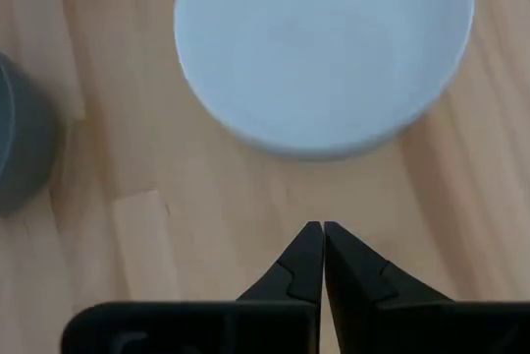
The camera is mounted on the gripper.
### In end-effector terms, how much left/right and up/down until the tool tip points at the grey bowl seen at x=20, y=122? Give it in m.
Left: 0.20 metres, then up: 0.02 metres.

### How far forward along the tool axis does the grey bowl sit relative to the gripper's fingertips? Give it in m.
Approx. 0.12 metres.

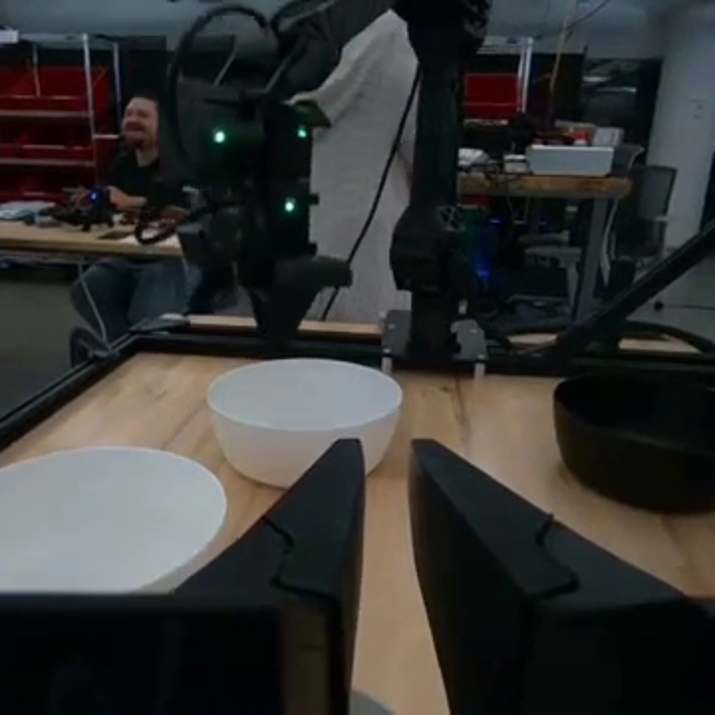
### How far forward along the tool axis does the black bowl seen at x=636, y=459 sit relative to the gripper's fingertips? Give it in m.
Approx. 0.32 metres.

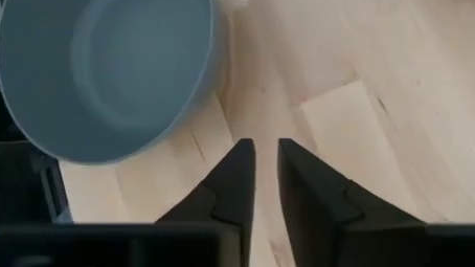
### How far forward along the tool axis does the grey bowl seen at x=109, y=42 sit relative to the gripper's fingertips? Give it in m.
Approx. 0.17 metres.

